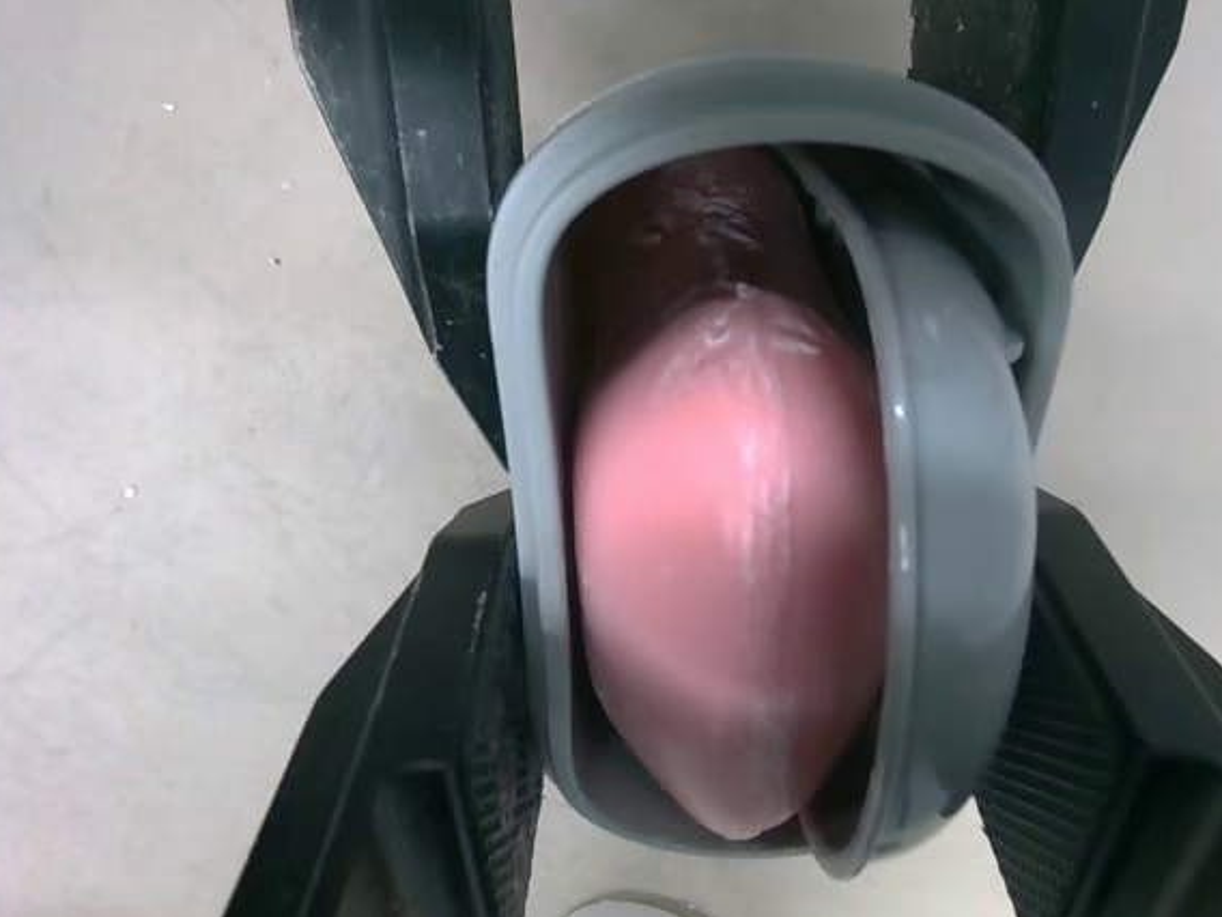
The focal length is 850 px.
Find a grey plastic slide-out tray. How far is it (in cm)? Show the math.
Pixel: (945, 212)
Edges: (506, 426), (1033, 494)
Span in pixels = √((1033 − 506)² + (494 − 426)²) = 531 px
Real span ≈ 3.8 cm
Distance = focal length × real span / span in pixels = 850 × 3.8 / 531 = 6.1 cm
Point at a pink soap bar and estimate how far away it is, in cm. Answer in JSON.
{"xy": [730, 470], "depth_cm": 5.7}
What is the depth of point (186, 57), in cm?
12.2
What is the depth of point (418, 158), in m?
0.063
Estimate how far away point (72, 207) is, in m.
0.123
